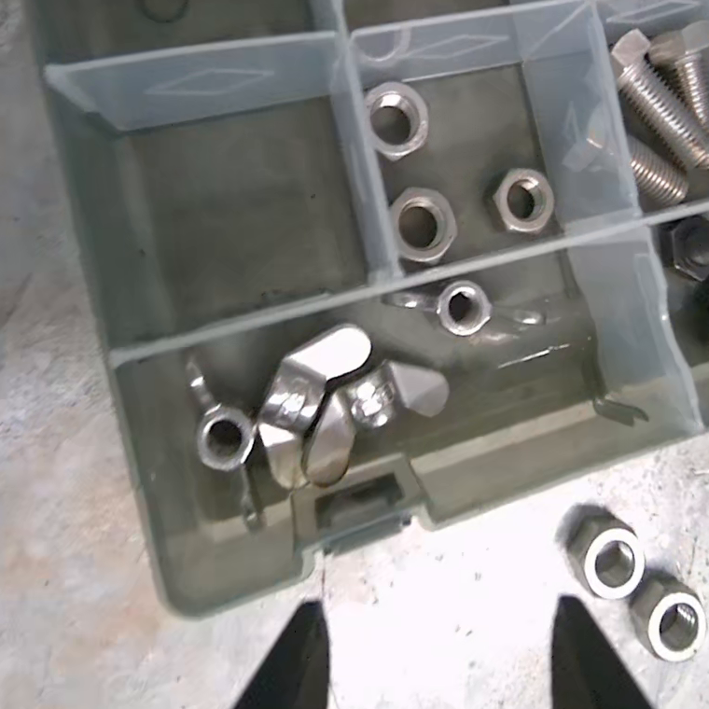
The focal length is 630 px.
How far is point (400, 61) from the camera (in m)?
0.197
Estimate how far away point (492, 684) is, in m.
0.227
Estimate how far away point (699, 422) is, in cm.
18.3
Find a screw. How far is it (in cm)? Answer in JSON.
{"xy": [649, 96], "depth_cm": 22.3}
